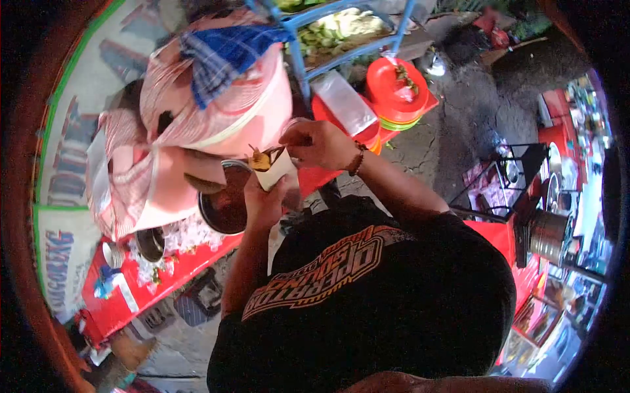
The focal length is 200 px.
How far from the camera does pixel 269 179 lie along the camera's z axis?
349 millimetres

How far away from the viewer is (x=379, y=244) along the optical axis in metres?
0.243

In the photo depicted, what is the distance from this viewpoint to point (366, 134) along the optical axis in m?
0.552

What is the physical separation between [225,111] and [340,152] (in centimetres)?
20.6

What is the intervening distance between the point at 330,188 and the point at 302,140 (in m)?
1.088

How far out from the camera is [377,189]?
1.155 ft

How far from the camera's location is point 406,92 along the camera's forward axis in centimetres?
51.6

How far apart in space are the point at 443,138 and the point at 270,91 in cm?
157.9

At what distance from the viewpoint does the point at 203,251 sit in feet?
2.678

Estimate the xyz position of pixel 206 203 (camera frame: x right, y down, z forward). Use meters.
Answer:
(-0.360, 0.031, 0.625)

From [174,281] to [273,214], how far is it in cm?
83.1

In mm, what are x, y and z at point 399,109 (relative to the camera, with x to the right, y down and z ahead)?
(307, -299, 609)

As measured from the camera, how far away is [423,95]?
60.9 cm

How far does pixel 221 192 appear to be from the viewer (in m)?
0.639

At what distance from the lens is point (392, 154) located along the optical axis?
135.3cm

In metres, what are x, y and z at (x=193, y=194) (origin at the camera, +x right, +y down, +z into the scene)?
(-0.375, -0.002, 0.562)
